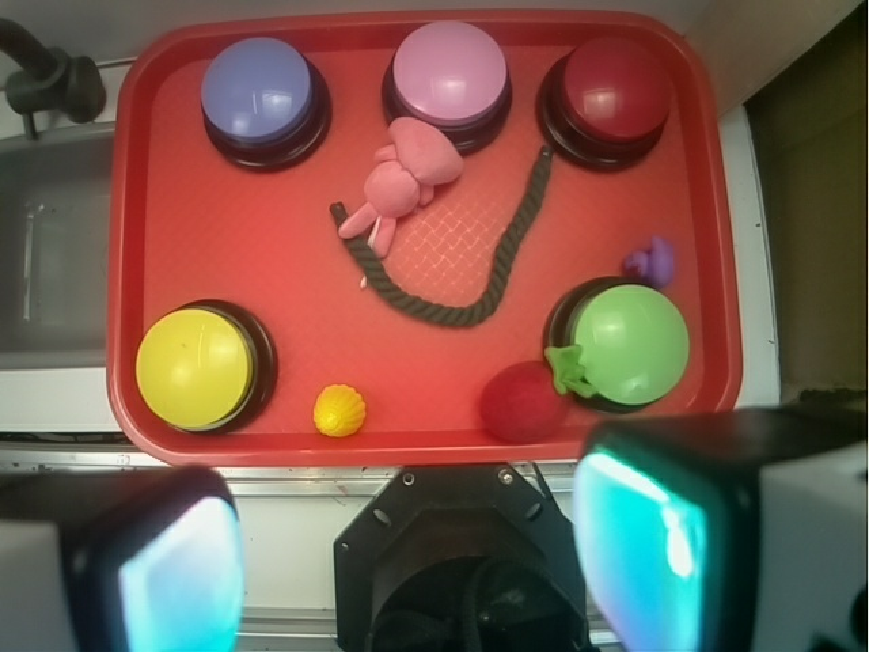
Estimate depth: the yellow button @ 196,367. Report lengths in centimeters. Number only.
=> 25.4
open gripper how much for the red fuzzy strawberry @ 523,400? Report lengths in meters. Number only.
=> 0.047
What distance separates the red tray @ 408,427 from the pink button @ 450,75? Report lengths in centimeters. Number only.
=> 22.1
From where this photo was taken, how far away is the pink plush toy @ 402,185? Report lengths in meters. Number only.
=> 0.269
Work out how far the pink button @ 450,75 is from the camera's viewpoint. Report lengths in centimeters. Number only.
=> 27.0
